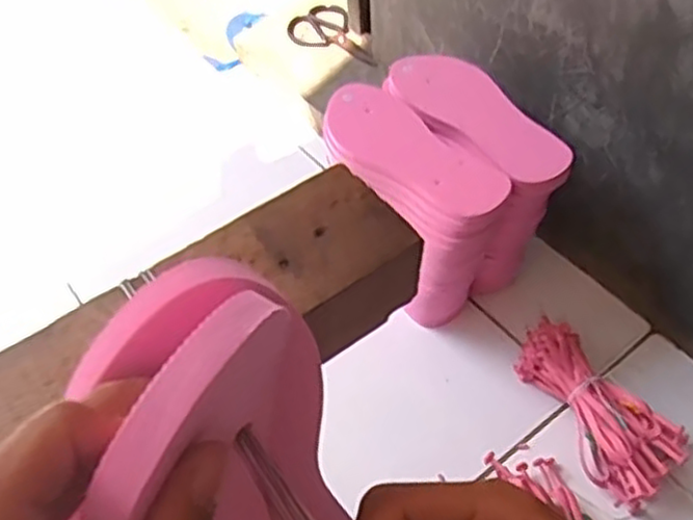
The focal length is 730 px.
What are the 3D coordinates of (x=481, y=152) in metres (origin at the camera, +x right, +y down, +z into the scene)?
(0.142, -0.113, 0.769)

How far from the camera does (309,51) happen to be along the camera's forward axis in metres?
1.16

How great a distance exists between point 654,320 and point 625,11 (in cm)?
37.1

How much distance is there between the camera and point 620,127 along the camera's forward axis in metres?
0.78

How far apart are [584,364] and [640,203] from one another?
0.19 m

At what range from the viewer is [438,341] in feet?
2.94

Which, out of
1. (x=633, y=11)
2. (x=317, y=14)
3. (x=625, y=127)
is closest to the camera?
(x=633, y=11)

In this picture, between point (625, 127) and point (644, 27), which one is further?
point (625, 127)

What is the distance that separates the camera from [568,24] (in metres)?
0.76

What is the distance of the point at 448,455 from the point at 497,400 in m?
0.09

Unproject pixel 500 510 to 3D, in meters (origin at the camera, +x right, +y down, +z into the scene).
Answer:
(0.048, 0.078, 0.228)

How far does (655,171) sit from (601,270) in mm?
176

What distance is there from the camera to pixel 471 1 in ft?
2.82

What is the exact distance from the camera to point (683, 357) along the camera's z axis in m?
0.84

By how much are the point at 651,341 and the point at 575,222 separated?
0.548ft

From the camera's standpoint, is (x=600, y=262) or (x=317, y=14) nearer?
(x=600, y=262)

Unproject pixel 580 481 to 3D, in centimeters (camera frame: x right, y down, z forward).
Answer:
(24.7, 23.3, 77.4)

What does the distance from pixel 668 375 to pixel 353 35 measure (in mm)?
681

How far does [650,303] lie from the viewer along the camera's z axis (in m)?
0.87

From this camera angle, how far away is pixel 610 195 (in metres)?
0.83

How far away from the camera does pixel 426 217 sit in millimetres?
740

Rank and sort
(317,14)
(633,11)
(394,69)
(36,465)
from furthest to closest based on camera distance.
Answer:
(317,14), (394,69), (633,11), (36,465)

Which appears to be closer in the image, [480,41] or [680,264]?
[680,264]
